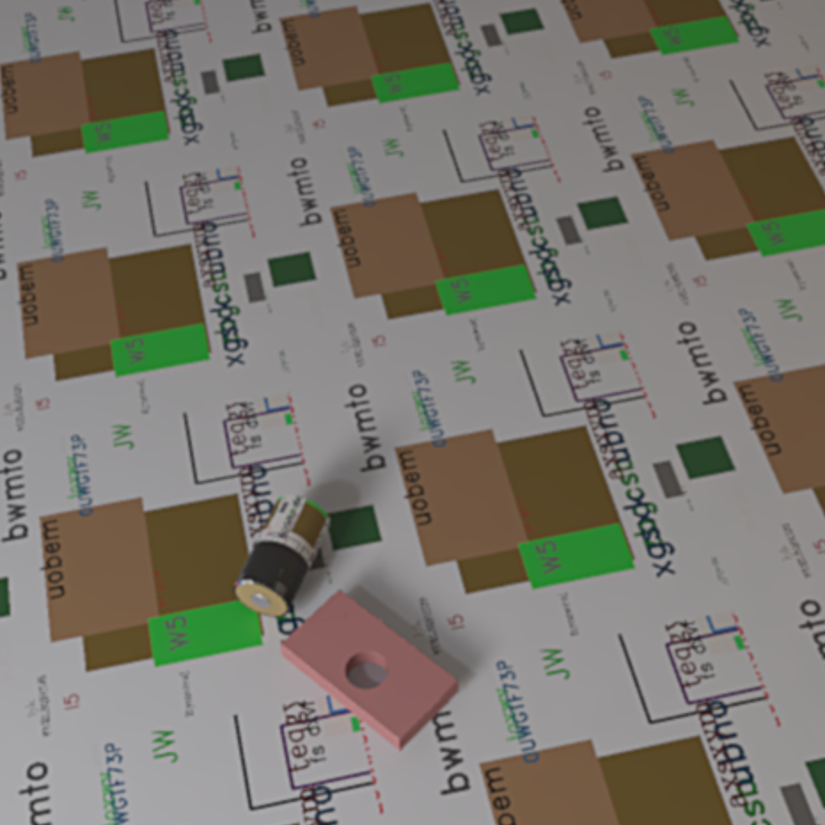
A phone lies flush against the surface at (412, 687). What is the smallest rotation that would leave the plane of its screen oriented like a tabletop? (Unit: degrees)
0
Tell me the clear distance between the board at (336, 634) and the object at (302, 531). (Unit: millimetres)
11
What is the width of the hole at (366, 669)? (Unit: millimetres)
23
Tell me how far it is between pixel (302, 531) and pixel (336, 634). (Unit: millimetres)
61
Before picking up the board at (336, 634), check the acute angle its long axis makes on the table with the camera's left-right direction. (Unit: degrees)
42
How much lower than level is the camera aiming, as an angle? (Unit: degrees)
51
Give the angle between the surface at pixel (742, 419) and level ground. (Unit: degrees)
0
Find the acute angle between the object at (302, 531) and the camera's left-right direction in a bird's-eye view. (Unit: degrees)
70
